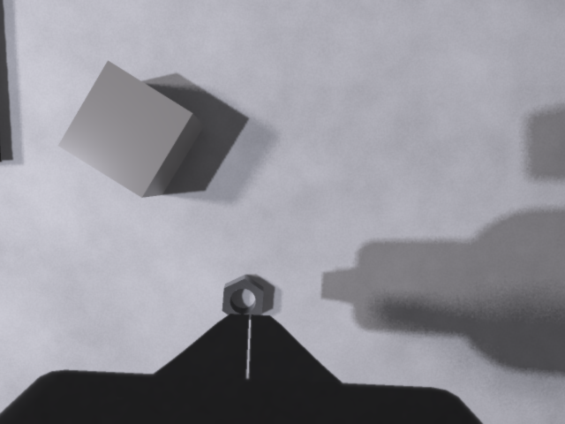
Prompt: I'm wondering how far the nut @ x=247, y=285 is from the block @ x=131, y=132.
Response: That's roughly 0.089 meters.

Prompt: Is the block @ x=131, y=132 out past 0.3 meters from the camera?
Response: No.

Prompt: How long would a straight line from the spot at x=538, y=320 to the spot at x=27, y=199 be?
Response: Just about 0.262 meters.

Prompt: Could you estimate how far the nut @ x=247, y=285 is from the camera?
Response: Roughly 0.216 meters from the viewpoint.

